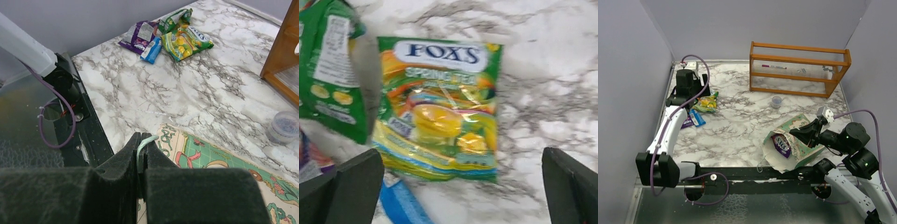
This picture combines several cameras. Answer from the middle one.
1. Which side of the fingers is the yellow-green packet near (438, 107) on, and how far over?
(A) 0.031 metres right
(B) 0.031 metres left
B
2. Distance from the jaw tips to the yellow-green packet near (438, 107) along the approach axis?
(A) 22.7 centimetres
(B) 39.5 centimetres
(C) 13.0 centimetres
C
